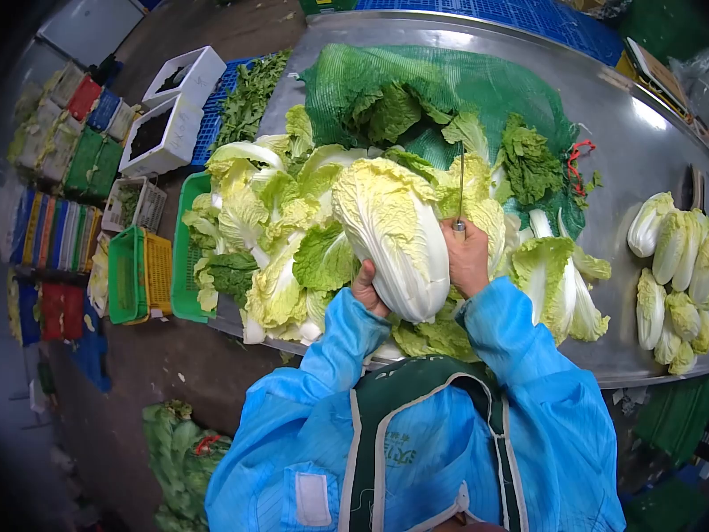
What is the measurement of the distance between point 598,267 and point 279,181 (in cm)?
72.7

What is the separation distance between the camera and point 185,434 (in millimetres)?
1066

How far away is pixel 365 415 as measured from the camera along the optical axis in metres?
0.250

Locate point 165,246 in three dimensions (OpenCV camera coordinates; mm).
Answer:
(-1211, -124, 1439)

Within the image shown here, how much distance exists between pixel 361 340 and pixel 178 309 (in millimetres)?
853

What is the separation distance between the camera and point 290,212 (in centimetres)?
54.3

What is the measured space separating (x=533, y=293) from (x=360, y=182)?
0.439 meters

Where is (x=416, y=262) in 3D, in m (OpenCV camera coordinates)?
(0.071, -0.004, 0.311)

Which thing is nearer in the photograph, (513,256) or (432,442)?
(432,442)

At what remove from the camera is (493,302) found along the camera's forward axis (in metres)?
0.312

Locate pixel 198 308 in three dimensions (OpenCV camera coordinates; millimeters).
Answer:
(-626, 169, 955)

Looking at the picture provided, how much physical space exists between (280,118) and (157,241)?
47.72 inches

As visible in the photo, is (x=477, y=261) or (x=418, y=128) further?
(x=418, y=128)

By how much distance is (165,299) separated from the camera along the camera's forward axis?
134.9 centimetres

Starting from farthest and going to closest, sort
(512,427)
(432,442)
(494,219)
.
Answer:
(494,219) > (512,427) > (432,442)

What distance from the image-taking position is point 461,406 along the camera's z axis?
256 millimetres

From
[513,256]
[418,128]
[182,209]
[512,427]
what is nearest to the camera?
[512,427]

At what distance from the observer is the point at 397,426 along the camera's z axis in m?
0.221

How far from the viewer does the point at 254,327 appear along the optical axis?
0.571m

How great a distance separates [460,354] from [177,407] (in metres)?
1.726

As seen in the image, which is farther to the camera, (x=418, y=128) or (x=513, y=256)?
(x=418, y=128)

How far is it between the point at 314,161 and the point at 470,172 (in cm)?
32.0

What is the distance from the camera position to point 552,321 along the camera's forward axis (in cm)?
46.2
